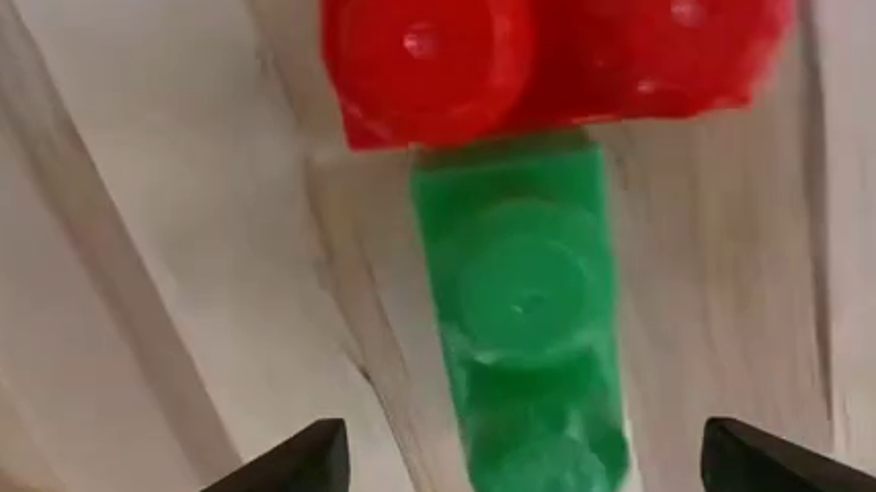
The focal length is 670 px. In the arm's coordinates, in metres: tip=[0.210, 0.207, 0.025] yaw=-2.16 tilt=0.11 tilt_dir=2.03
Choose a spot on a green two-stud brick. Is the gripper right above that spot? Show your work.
Green two-stud brick: pixel (526, 351)
Going straight down, the gripper lands at: (534, 444)
Offset right in the image ≈ -0.002 m
Offset up in the image ≈ 0.019 m
Image right, in the arm's axes = (cos(yaw), sin(yaw)) = (cos(-2.16), sin(-2.16)) = (-0.556, -0.831)
Image up, in the arm's axes = (-sin(yaw), cos(yaw)) = (0.831, -0.556)
Move = offset right × image right + offset up × image up = -0.002 × (-0.556, -0.831) + 0.019 × (0.831, -0.556) = (0.017, -0.009) m
New position = tip + move = (0.210, 0.207) + (0.017, -0.009) = (0.227, 0.198) m
Length of the move = √(0.017² + (-0.009)²) = 0.019 m
Lined up (within 0.02 m)? 0.019 < 0.02, so yes
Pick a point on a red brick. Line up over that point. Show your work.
Red brick: pixel (550, 39)
Going straight down, the gripper lands at: (534, 444)
Offset right in the image ≈ 0.000 m
Offset up in the image ≈ 0.061 m
Image right, in the arm's axes = (cos(yaw), sin(yaw)) = (cos(-2.16), sin(-2.16)) = (-0.556, -0.831)
Image up, in the arm's axes = (-sin(yaw), cos(yaw)) = (0.831, -0.556)
Move = offset right × image right + offset up × image up = 0.000 × (-0.556, -0.831) + 0.061 × (0.831, -0.556) = (0.051, -0.034) m
New position = tip + move = (0.210, 0.207) + (0.051, -0.034) = (0.261, 0.173) m
Length of the move = √(0.051² + (-0.034)²) = 0.061 m
Lined up before the move (within 0.02 m)? 0.061 ≥ 0.02, so no
